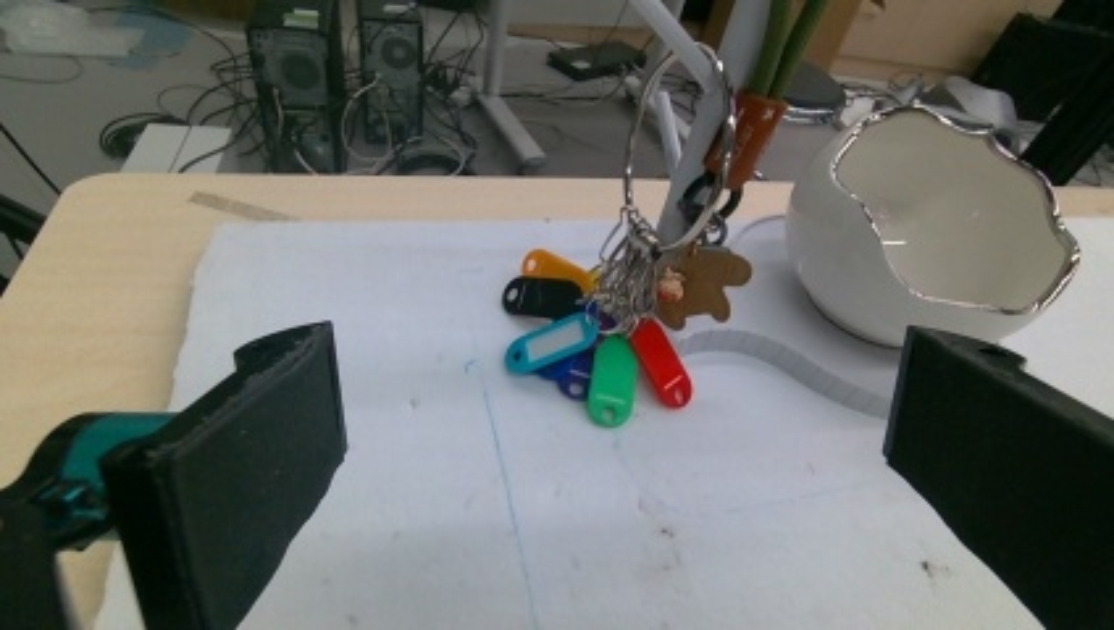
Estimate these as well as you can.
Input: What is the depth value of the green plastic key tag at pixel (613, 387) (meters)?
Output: Close to 0.268m.
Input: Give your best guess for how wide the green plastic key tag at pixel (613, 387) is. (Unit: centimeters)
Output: 2.0cm wide.
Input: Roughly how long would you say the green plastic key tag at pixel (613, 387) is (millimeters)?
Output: 45mm or so.
